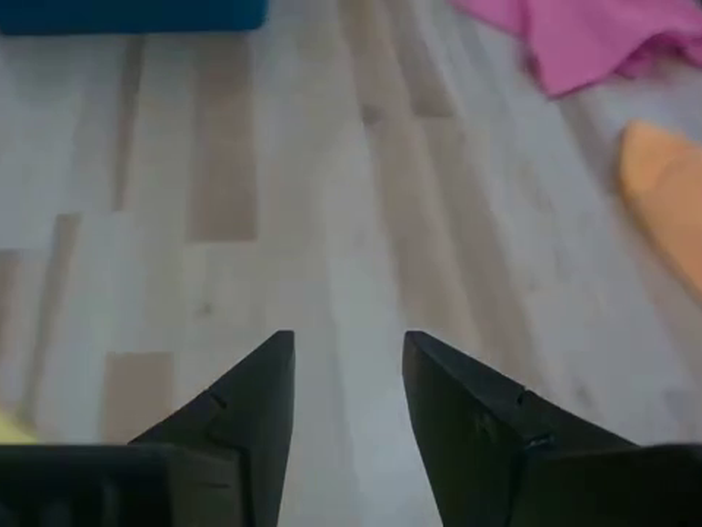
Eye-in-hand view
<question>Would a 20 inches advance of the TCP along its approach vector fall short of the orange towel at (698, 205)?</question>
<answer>No</answer>
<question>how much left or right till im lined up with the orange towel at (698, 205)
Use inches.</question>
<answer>Roughly 10.1 inches to the right.</answer>
